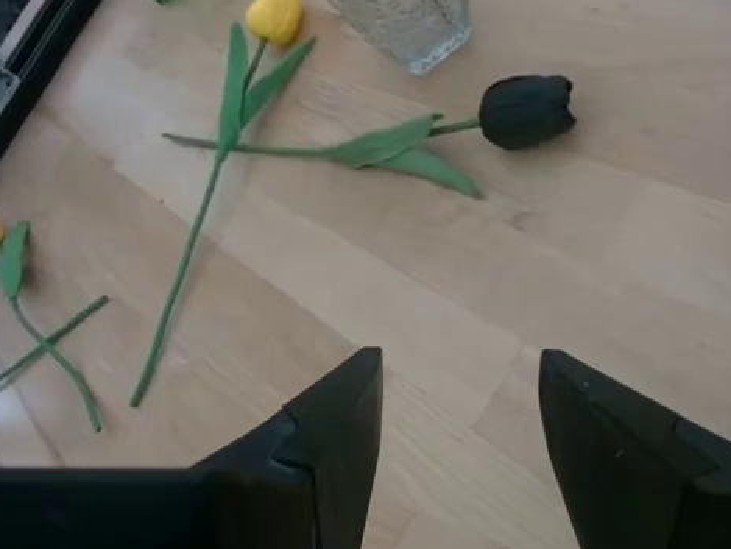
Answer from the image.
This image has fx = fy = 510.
How much depth separates the spot at (678,350) from the dark tulip at (529,111)? Answer: 4.2 centimeters
Tell which is farther away: the spot at (549,217) or the spot at (72,134). Answer: the spot at (72,134)
How far from the camera would you say the spot at (647,451) is? Answer: 6.2 centimeters
How far is the dark tulip at (529,111) to the spot at (647,451)? Answer: 20.2 centimeters
How far is the spot at (84,145) beyond the spot at (575,415) as seen from the camera? Answer: 42.5 centimeters
Let me know the depth of the spot at (293,200). Answer: 33.4 centimeters
Please estimate how far the spot at (575,415) lies from the spot at (84,145). Answer: 54.1 centimeters
Between the spot at (293,200) and the spot at (678,350), how far is it? Answer: 23.8 centimeters
